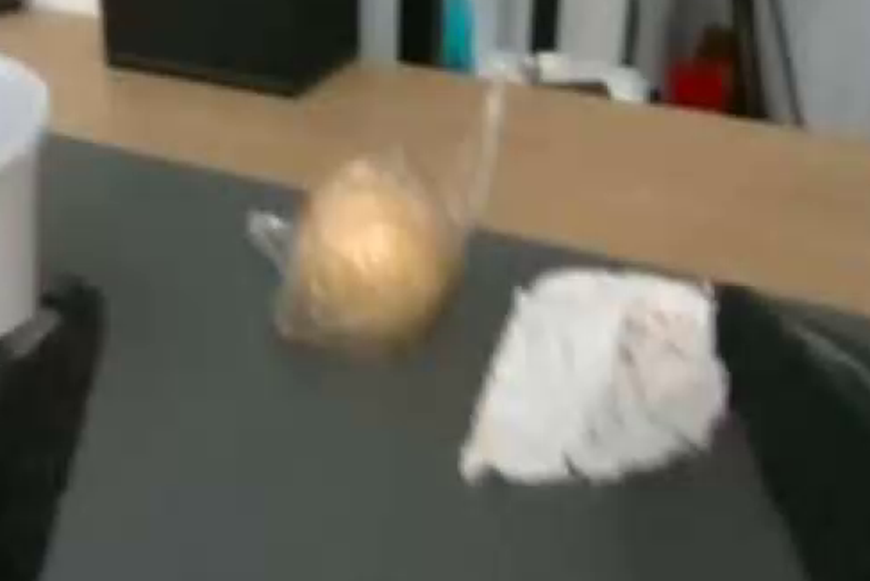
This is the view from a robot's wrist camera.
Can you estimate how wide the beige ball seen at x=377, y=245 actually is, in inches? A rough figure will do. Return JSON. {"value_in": 3}
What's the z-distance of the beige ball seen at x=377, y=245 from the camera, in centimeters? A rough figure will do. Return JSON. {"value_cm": 41}
